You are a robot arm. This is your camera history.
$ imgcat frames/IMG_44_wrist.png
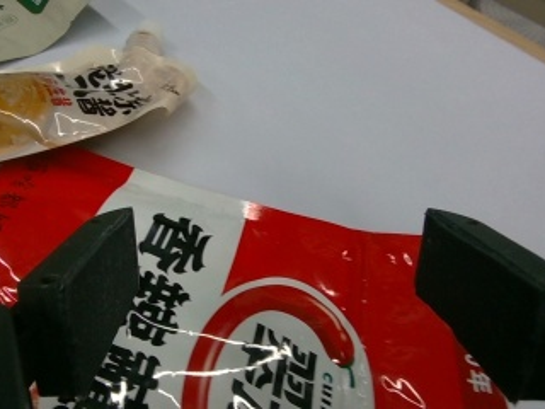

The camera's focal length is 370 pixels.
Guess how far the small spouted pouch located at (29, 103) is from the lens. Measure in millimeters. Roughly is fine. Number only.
151
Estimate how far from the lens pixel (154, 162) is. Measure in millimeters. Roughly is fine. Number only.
179
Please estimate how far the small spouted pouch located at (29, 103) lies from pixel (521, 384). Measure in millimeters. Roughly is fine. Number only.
187
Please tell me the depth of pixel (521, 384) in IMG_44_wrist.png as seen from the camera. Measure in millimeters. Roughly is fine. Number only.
72
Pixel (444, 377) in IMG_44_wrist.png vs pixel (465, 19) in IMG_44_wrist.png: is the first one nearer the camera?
Yes
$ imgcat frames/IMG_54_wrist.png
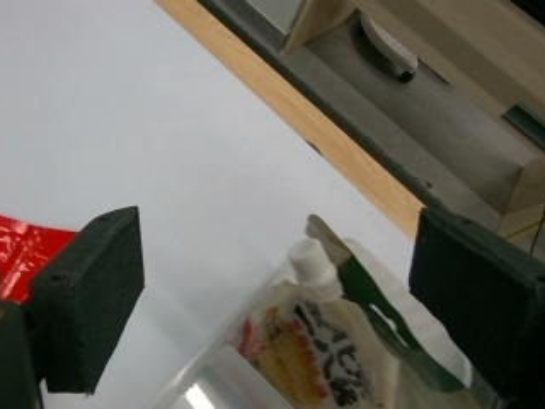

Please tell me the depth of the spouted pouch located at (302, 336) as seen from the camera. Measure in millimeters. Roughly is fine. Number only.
226
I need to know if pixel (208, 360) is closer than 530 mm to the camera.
Yes
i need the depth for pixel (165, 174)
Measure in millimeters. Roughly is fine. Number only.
354
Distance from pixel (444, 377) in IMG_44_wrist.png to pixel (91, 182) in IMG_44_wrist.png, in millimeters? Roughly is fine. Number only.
156
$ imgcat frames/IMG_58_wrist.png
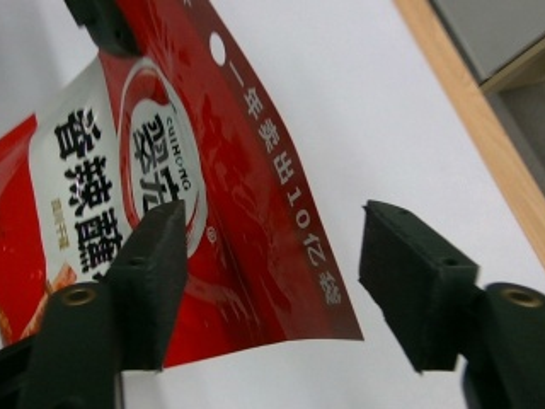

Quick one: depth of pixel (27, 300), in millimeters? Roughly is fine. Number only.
190
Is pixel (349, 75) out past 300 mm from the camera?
Yes
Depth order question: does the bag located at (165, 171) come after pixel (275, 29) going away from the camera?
No
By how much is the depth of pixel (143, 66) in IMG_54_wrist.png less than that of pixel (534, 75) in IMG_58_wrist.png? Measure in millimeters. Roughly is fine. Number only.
1076
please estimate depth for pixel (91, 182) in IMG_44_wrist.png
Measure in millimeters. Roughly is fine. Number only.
151
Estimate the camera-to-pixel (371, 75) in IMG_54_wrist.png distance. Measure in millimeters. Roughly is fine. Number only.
1753
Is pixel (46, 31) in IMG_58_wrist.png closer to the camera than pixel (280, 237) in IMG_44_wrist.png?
No
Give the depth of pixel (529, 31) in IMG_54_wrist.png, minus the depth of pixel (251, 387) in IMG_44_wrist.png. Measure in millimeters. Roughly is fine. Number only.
999
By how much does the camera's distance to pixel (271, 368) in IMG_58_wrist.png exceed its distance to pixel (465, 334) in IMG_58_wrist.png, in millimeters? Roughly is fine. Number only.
173
